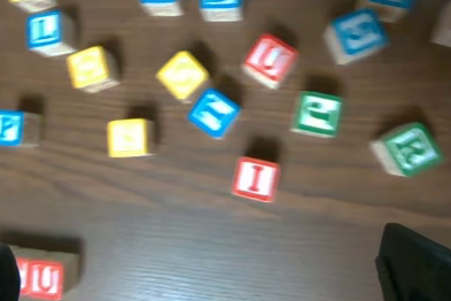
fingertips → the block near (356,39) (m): 0.245
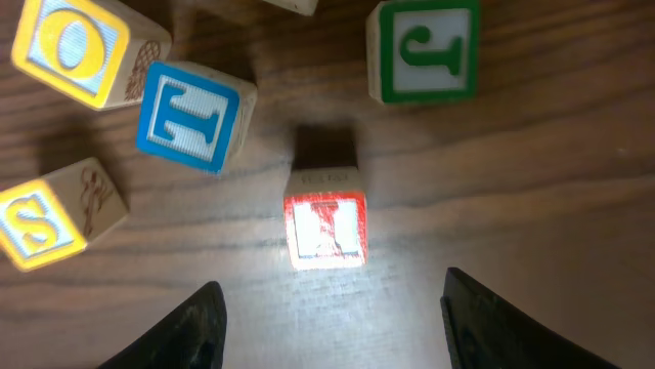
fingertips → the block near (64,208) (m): 0.100
